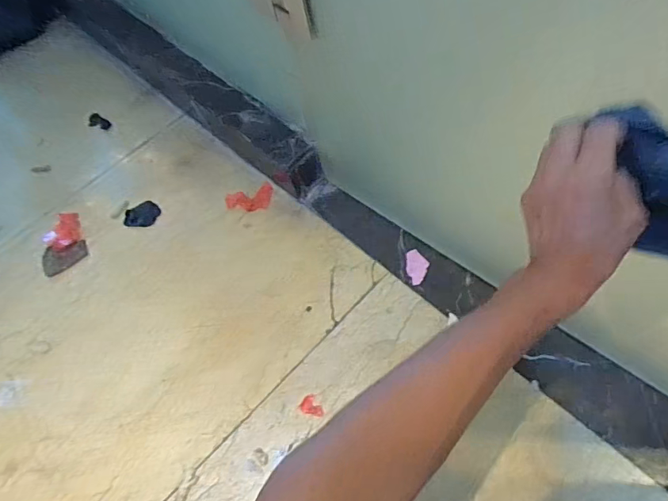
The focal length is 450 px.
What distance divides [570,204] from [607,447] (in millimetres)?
404

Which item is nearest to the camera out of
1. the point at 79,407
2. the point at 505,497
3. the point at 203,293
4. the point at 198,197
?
the point at 505,497

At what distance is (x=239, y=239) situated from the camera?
0.778 m

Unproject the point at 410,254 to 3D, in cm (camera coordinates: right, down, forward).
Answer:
(12.2, 0.7, 70.7)

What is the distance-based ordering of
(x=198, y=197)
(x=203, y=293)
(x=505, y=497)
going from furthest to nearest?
(x=198, y=197) > (x=203, y=293) > (x=505, y=497)

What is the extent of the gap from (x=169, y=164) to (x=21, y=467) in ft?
1.699

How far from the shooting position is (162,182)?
0.837m

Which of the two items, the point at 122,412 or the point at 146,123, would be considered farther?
the point at 146,123

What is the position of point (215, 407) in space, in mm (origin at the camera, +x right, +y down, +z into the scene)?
(-158, 212, 615)

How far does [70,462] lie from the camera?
0.589m

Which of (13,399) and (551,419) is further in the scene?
(13,399)

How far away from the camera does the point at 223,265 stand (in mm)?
764

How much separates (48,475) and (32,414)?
8.5 centimetres

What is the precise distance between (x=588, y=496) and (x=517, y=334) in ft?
1.243

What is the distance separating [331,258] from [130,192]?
1.265 feet

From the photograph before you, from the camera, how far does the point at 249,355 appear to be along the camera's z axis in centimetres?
66.2

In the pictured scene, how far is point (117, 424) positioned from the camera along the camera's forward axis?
2.031 feet

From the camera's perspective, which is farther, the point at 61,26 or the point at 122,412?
the point at 61,26

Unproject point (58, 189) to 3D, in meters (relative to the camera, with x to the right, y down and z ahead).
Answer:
(-0.489, -0.109, 0.833)

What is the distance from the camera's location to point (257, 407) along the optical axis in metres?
0.618

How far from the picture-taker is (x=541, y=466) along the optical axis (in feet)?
1.742

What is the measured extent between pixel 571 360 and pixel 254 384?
1.437 ft

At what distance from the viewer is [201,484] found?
56.7 centimetres
